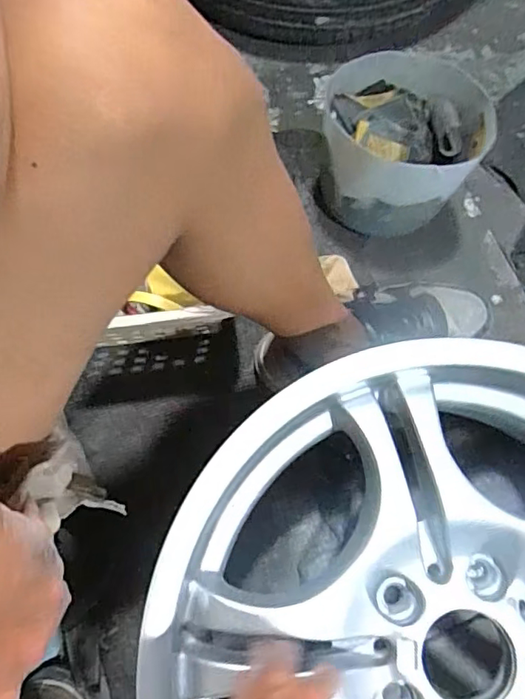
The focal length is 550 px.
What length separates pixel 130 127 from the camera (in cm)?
20.5

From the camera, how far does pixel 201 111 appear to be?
22.5 centimetres

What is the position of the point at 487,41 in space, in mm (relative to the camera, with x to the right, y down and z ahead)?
(307, -421, 749)

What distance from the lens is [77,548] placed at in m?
0.62

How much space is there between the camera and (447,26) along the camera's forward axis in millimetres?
753

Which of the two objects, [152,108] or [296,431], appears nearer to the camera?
[152,108]

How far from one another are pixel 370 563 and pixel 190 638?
0.15m

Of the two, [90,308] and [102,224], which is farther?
[90,308]

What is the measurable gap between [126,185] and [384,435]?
305 millimetres

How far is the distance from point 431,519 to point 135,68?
38.3 centimetres

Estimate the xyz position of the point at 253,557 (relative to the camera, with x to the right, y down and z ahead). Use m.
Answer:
(-0.010, 0.224, 0.591)

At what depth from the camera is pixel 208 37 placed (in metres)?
0.23

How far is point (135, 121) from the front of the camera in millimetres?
205

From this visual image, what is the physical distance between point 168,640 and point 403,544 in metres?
0.18

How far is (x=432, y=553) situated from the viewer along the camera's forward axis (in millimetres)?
435

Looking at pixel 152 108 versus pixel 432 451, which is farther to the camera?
pixel 432 451

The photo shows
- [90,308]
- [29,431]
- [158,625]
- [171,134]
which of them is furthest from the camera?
[158,625]

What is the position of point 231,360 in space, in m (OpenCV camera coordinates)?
(-0.037, 0.013, 0.652)

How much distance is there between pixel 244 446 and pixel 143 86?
27.1 cm

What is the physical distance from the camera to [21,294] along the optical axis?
9.67 inches

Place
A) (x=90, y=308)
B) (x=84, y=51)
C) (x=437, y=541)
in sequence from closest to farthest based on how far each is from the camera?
(x=84, y=51) < (x=90, y=308) < (x=437, y=541)

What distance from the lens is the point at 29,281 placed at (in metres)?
0.24

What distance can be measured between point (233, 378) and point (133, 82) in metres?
0.46
